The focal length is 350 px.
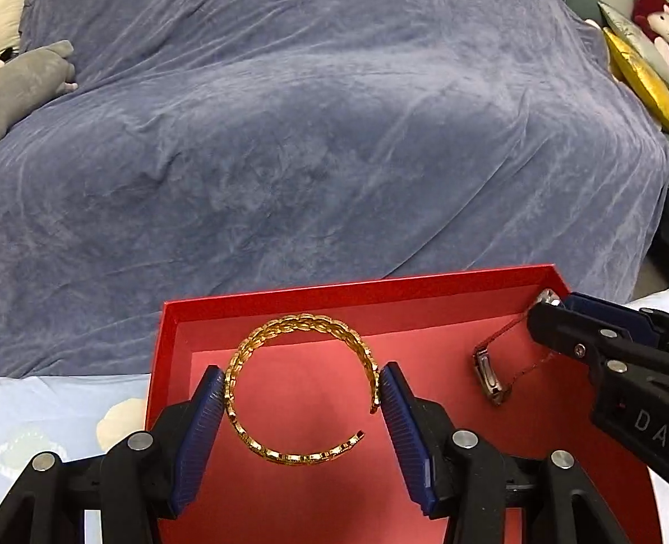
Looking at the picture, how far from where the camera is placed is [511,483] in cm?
6.3

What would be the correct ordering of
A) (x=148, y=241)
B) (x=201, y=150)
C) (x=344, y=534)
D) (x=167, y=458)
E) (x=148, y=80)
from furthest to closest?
(x=148, y=80), (x=148, y=241), (x=201, y=150), (x=344, y=534), (x=167, y=458)

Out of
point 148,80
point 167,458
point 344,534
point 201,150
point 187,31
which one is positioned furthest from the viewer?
point 187,31

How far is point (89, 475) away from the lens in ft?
0.187

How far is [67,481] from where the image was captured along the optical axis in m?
0.052

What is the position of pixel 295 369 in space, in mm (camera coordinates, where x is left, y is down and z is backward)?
(22, 57, -199)

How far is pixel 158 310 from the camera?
0.683 meters

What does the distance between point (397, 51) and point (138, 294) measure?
0.838 meters

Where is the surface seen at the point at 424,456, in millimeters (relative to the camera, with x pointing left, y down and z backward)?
(-22, 42, -71)

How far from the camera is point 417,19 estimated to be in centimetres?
75.6

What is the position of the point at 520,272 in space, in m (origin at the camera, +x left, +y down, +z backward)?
(-0.119, -0.001, -0.199)

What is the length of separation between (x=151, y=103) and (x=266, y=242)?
364 millimetres

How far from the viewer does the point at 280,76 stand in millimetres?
584

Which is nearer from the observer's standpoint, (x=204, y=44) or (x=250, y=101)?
(x=250, y=101)

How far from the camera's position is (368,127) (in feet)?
1.814

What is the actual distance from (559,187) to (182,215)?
78.7 centimetres

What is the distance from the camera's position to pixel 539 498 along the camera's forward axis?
5.7 cm

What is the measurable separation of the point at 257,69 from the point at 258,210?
1.042 ft

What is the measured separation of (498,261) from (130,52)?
1.089 m

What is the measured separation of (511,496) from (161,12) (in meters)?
1.133

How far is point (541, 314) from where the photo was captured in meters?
0.136

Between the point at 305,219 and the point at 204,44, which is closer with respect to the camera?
the point at 305,219

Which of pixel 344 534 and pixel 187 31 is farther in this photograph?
pixel 187 31
